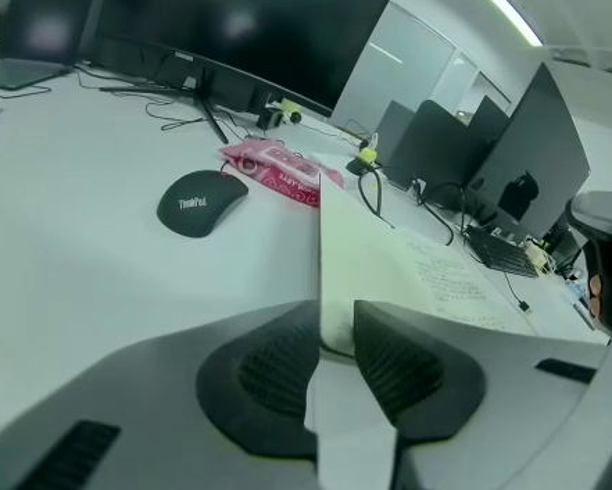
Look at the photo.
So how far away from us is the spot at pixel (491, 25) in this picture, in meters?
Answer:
1.323 m.
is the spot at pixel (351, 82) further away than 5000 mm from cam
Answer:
No.
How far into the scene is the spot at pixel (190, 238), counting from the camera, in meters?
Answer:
0.169 m.
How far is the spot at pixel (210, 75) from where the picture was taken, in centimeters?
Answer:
37.4 cm.
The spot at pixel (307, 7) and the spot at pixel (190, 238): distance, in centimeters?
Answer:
38.7 cm.
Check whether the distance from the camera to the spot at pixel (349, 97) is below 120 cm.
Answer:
No.
